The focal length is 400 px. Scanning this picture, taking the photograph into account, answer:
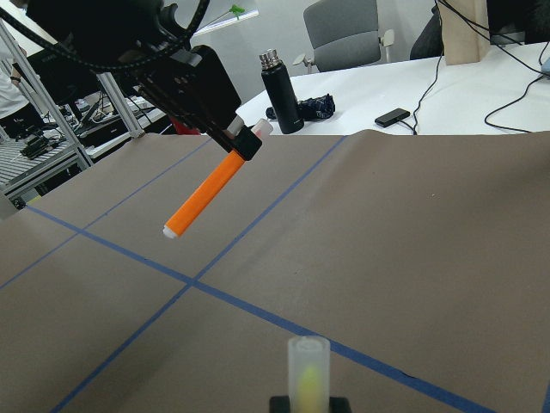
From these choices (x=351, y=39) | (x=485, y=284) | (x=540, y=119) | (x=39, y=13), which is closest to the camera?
(x=39, y=13)

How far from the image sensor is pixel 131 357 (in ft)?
1.498

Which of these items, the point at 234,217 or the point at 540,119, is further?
the point at 540,119

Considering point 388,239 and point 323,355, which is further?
point 388,239

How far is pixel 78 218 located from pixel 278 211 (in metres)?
0.515

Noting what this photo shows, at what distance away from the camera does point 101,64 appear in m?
0.272

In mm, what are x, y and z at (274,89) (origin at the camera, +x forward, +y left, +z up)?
(1077, 2, 315)

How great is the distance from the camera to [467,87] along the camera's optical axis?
3.225 ft

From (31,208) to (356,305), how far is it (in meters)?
0.999

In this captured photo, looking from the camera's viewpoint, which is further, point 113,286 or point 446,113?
point 446,113

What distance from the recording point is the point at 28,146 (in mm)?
1882

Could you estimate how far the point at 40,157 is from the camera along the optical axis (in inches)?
70.34

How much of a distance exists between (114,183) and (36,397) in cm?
61.1

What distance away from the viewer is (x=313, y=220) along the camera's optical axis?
1.829 feet

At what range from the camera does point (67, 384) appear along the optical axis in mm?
457

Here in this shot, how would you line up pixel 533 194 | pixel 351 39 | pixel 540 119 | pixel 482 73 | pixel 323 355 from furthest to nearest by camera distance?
pixel 351 39
pixel 482 73
pixel 540 119
pixel 533 194
pixel 323 355

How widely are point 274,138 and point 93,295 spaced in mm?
473

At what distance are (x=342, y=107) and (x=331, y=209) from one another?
2.225ft

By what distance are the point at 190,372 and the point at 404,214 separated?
1.016 ft

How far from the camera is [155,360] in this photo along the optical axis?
17.31 inches

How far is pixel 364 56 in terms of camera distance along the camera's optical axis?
2433 millimetres

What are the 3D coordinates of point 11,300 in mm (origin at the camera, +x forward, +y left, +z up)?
(674, 450, -163)

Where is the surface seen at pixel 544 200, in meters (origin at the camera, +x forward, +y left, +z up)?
(0.432, -0.295, 0.005)
